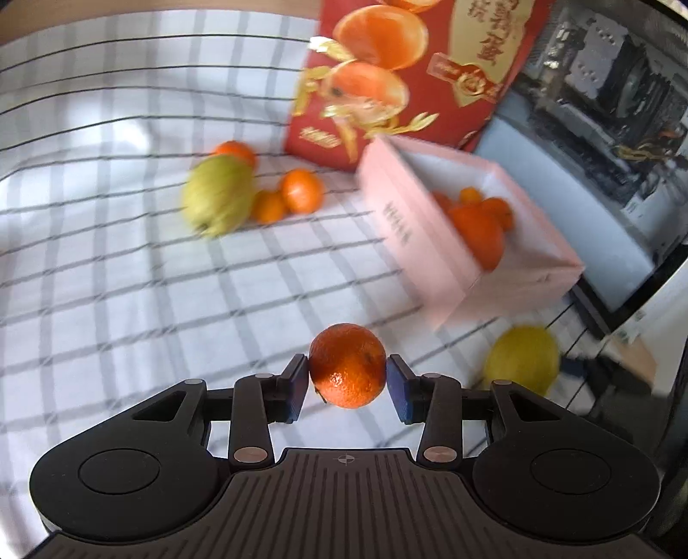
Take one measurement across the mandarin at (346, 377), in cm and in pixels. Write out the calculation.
Physical size ≈ 3.8 cm
Endpoints: (346, 408), (348, 323)
Apparent size = sqrt((348 - 346)^2 + (408 - 323)^2) = 85 px
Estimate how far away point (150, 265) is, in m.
0.206
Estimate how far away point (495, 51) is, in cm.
26.8
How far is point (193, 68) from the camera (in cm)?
26.0
